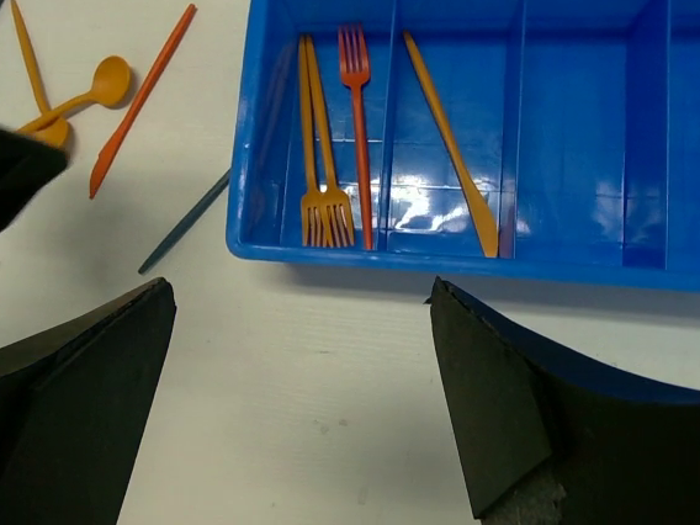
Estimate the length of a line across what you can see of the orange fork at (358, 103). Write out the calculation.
Physical size ~ 15.4 cm
Opposite edges: (350, 26), (372, 224)
Size in pixels = sqrt((372 - 350)**2 + (224 - 26)**2) = 199 px
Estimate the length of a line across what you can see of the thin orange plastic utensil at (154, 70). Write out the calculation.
Physical size ~ 18.0 cm
Opposite edges: (90, 186), (191, 4)
Size in pixels = sqrt((191 - 90)**2 + (186 - 4)**2) = 208 px
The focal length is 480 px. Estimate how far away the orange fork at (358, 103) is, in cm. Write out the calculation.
Distance = focal length * physical size / size in pixels = 480 * 15.4 / 199 = 37.1 cm
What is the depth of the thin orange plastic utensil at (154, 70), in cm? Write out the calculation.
Distance = focal length * physical size / size in pixels = 480 * 18.0 / 208 = 41.5 cm
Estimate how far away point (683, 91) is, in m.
0.330
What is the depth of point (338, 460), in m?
0.351
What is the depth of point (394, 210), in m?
0.359
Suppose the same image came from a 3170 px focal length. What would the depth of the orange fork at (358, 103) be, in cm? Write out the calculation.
Distance = focal length * physical size / size in pixels = 3170 * 15.4 / 199 = 245.3 cm
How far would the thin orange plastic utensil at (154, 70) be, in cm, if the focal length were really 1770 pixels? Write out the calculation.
Distance = focal length * physical size / size in pixels = 1770 * 18.0 / 208 = 153.2 cm
